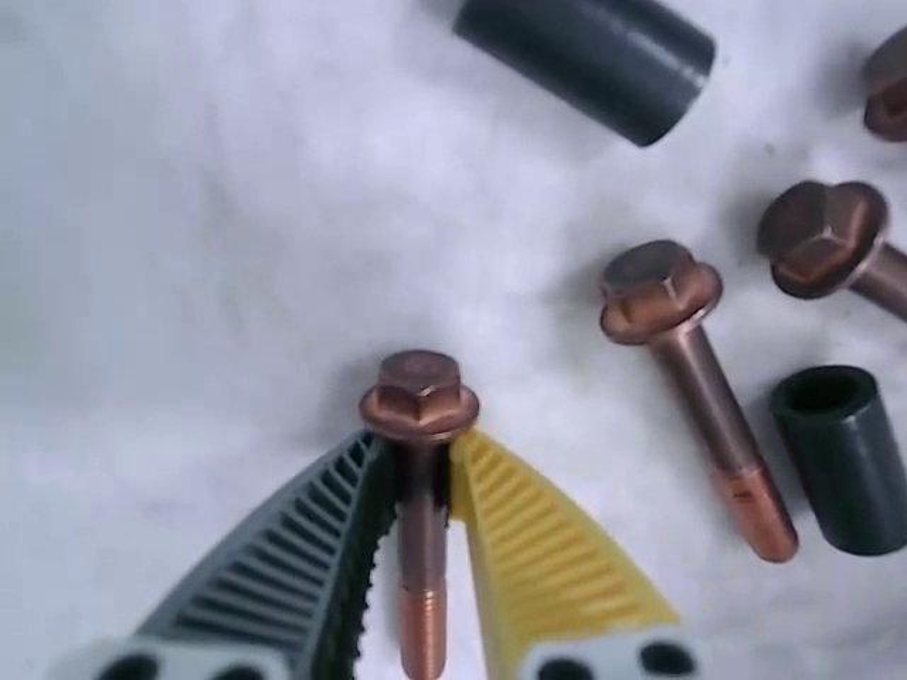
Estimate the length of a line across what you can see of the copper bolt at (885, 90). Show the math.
Actual span ≈ 1.4 cm
Edge pixels: (885, 43), (885, 139)
Span in the image = 139 - 43 = 96 px
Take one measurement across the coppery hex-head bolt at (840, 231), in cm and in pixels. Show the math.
Actual span ≈ 1.6 cm
Edge pixels: (828, 293), (851, 182)
Span in the image = √((851 - 828)² + (293 - 182)²) = 113 px
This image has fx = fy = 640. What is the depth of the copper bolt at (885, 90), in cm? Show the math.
Distance from the camera = focal length × actual span / span in the image = 640 × 1.4 / 96 = 9.3 cm
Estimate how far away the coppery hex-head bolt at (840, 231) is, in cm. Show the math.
Distance from the camera = focal length × actual span / span in the image = 640 × 1.6 / 113 = 9.1 cm
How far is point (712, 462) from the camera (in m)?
0.114
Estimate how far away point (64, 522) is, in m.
0.120
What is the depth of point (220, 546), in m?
0.092
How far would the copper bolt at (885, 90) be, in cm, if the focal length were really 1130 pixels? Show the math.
Distance from the camera = focal length × actual span / span in the image = 1130 × 1.4 / 96 = 16.5 cm
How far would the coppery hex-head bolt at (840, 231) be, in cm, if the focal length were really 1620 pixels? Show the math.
Distance from the camera = focal length × actual span / span in the image = 1620 × 1.6 / 113 = 22.9 cm
